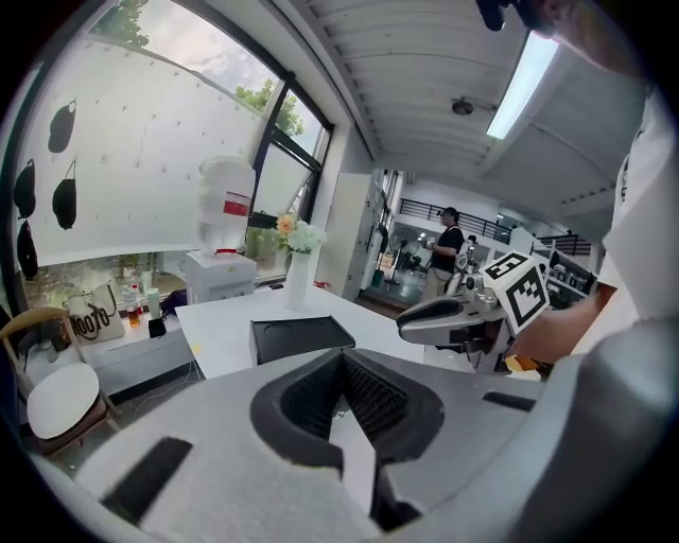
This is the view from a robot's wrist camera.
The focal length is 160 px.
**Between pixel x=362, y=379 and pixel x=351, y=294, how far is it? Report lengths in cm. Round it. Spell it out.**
Two hundred twenty-eight centimetres.

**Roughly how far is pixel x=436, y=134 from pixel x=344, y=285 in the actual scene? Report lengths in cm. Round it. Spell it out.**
Two hundred sixty-three centimetres.

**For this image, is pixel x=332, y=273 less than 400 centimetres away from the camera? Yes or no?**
Yes.

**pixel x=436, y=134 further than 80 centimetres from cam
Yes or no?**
Yes.

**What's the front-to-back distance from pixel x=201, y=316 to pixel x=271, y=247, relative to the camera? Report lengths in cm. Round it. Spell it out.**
One hundred sixty-two centimetres.

